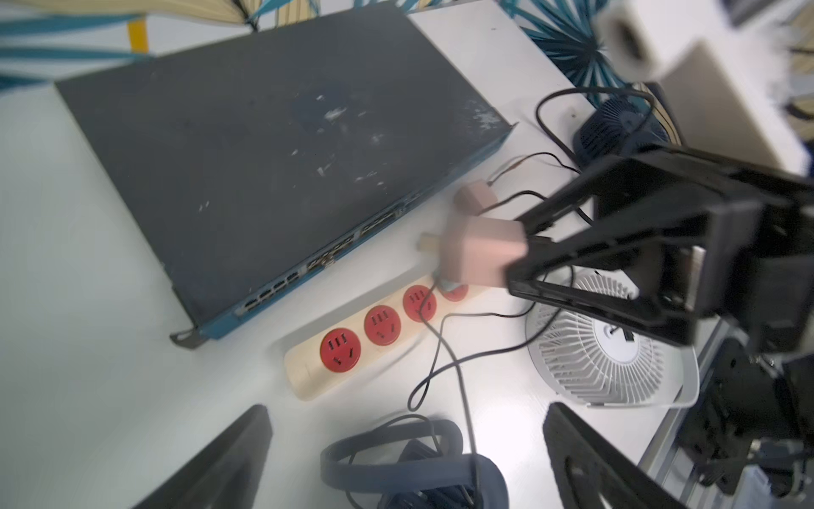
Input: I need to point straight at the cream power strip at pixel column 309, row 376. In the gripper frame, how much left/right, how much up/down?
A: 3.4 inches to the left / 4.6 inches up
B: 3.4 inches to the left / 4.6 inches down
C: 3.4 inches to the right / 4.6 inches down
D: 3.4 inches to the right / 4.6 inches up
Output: B
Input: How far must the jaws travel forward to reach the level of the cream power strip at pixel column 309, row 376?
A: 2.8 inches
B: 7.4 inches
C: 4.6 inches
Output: C
